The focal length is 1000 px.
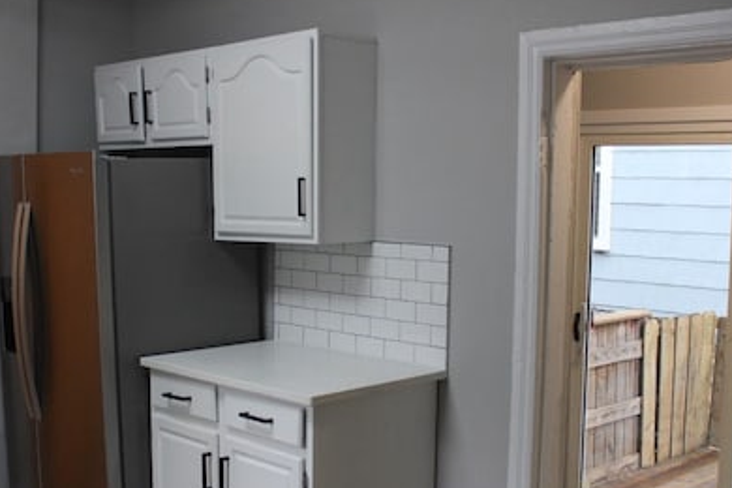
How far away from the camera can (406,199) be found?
3544 millimetres

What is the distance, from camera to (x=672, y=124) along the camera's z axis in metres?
4.28

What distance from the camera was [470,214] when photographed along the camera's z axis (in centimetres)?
336

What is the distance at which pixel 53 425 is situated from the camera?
12.7 ft

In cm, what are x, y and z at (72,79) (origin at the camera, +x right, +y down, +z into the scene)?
(-132, -74, 453)

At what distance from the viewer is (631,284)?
4.82 meters

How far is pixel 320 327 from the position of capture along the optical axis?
3.90m

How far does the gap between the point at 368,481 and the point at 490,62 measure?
1.42 metres

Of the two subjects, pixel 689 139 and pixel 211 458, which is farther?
pixel 689 139

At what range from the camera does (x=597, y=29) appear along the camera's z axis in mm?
2999

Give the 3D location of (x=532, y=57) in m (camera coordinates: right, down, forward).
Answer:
(0.52, -0.58, 3.16)

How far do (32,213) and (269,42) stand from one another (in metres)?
1.16

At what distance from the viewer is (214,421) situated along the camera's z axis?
341 cm

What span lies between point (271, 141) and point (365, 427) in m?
1.06

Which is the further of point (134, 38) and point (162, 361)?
point (134, 38)

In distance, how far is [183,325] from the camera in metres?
3.82

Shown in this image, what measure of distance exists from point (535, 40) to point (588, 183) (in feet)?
5.19

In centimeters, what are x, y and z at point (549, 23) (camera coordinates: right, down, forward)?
(57, -68, 314)

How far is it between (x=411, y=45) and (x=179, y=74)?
0.98 meters

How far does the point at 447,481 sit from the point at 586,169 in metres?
1.80

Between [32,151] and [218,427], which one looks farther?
[32,151]
